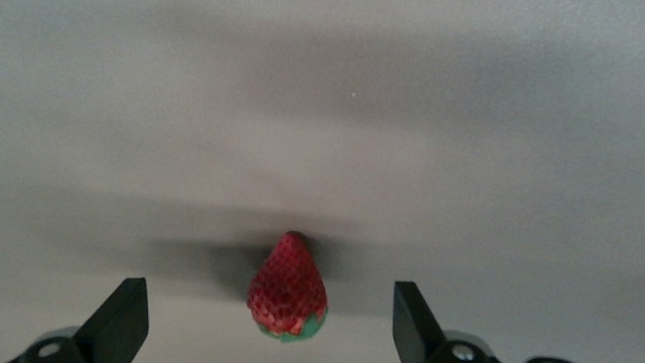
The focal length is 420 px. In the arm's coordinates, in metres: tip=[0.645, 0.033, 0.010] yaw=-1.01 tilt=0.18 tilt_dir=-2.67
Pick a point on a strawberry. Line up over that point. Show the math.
Strawberry: at (287, 291)
Spot straight below the gripper: (274, 288)
Offset right in the image ≈ 0.005 m
Offset up in the image ≈ 0.005 m
Image right, in the arm's axes = (cos(yaw), sin(yaw)) = (cos(-1.01), sin(-1.01)) = (0.532, -0.847)
Image up, in the arm's axes = (-sin(yaw), cos(yaw)) = (0.847, 0.532)
Move = offset right * image right + offset up * image up = 0.005 * (0.532, -0.847) + 0.005 * (0.847, 0.532) = (0.007, -0.002) m
Target = tip + move = (0.645, 0.033) + (0.007, -0.002) = (0.652, 0.031) m
Distance to move = sqrt(0.007^2 + (-0.002)^2) = 0.007 m
Lined up already (within 0.02 m)? 0.007 < 0.02, so yes
